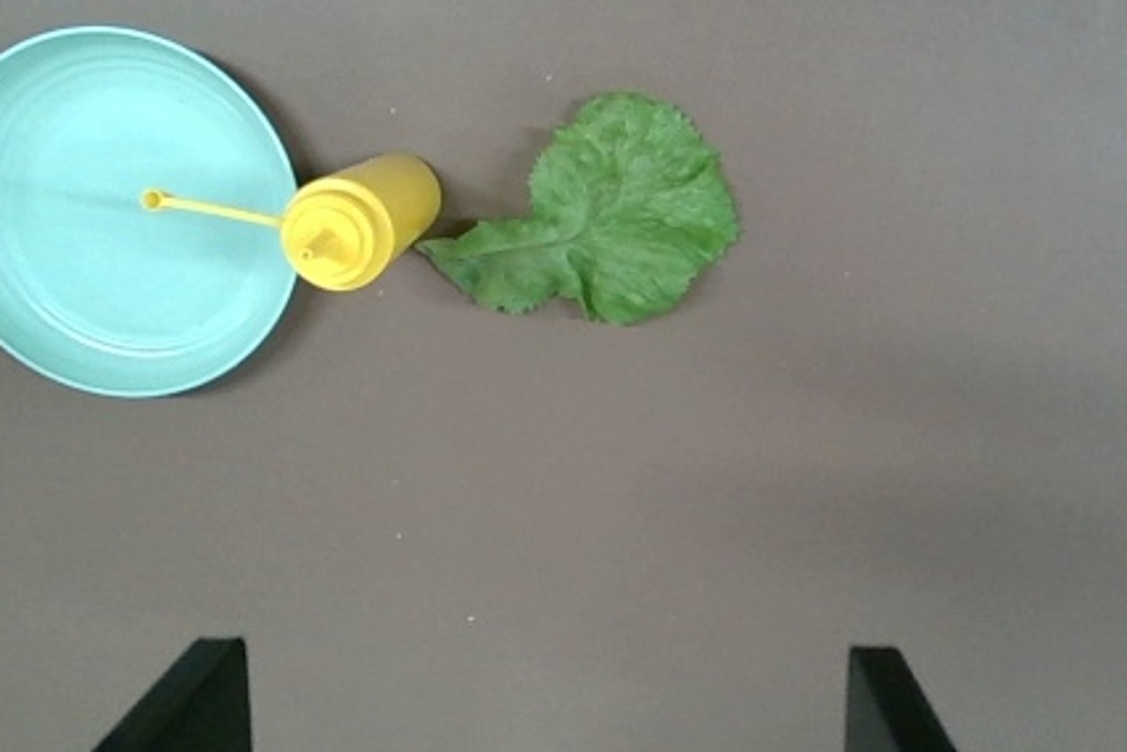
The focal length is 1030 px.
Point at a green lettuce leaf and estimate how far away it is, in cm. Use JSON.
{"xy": [632, 207], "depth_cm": 55.0}
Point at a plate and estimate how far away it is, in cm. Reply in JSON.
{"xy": [122, 299], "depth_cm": 56.8}
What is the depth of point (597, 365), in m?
0.58
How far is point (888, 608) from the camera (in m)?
0.61
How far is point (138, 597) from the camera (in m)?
0.61
